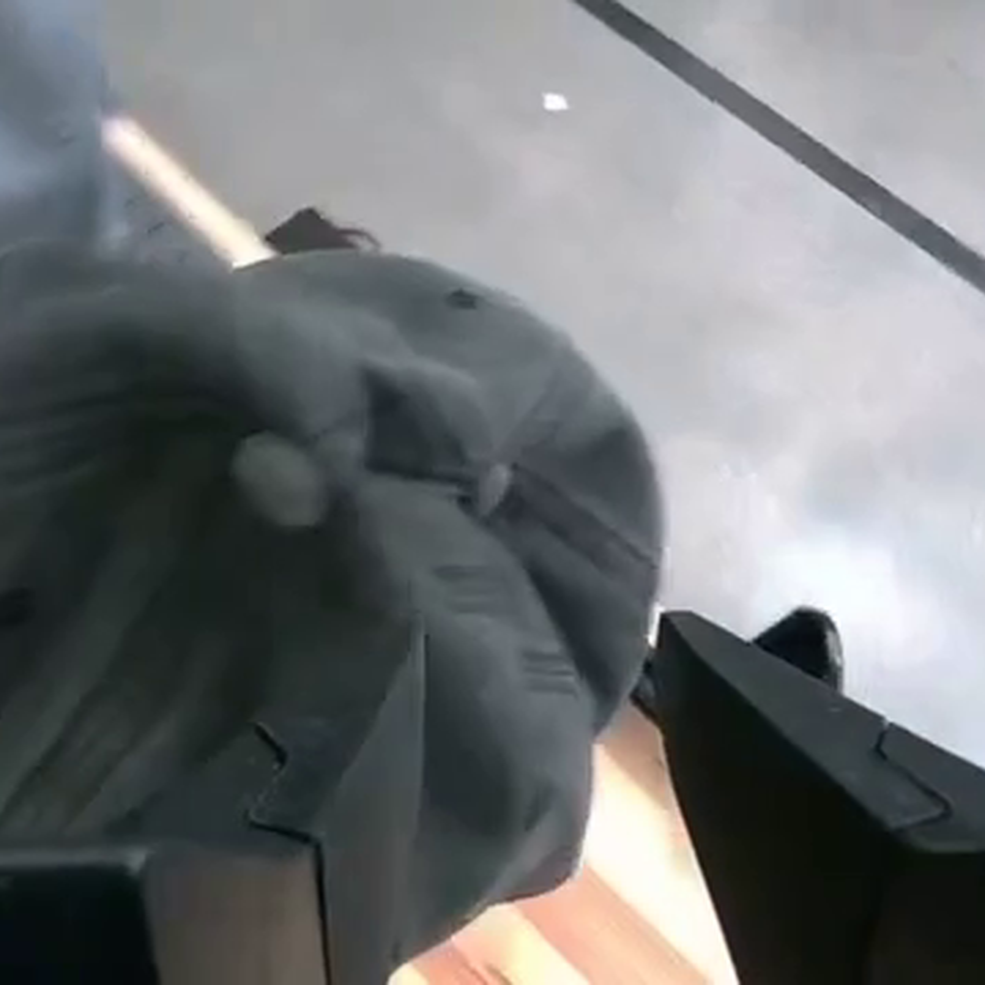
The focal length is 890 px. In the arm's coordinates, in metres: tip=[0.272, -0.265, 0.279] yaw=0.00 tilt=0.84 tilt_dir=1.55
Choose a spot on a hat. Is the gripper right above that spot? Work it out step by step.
Hat: pixel (217, 474)
Going straight down, the gripper lands at: (512, 749)
Offset right in the picture ≈ -0.059 m
Offset up in the picture ≈ 0.049 m
Picture right, in the arm's axes = (cos(yaw), sin(yaw)) = (cos(0.00), sin(0.00)) = (1.000, 0.000)
Picture up, in the arm's axes = (-sin(yaw), cos(yaw)) = (0.000, 1.000)
Move = offset right * picture right + offset up * picture up = -0.059 * (1.000, 0.000) + 0.049 * (0.000, 1.000) = (-0.059, 0.049) m
Target = tip + move = (0.272, -0.265) + (-0.059, 0.049) = (0.213, -0.216) m
Distance to move = sqrt((-0.059)^2 + 0.049^2) = 0.077 m
Lined up (within 0.02 m)? 0.077 >= 0.02, so no
